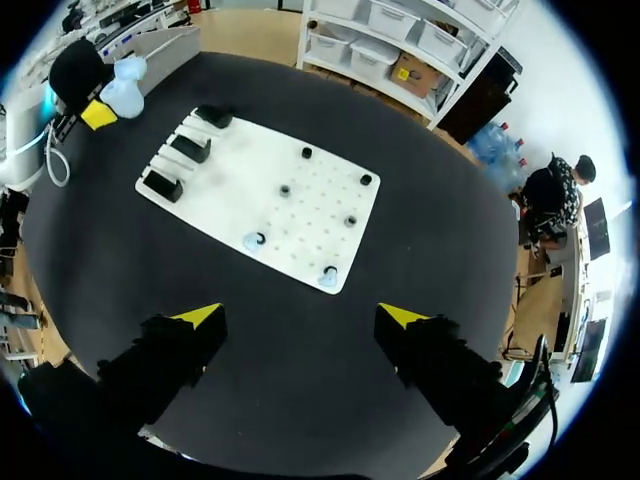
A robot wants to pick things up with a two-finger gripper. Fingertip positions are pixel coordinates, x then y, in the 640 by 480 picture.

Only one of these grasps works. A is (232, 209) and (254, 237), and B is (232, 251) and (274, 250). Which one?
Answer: B

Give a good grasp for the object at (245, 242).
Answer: [[236, 242], [270, 248]]

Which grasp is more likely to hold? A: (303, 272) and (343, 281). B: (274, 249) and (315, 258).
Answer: A

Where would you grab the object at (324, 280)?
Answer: [[319, 261], [327, 297]]

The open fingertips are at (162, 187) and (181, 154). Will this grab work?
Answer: No

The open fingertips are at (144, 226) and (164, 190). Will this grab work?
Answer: No

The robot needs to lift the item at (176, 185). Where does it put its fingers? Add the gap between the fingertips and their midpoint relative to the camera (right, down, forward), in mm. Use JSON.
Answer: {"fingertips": [[158, 205], [177, 176]], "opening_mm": 43, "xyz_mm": [-167, -51, 209]}

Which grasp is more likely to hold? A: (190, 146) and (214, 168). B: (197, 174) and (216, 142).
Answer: B

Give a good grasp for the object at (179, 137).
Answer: [[184, 166], [203, 141]]

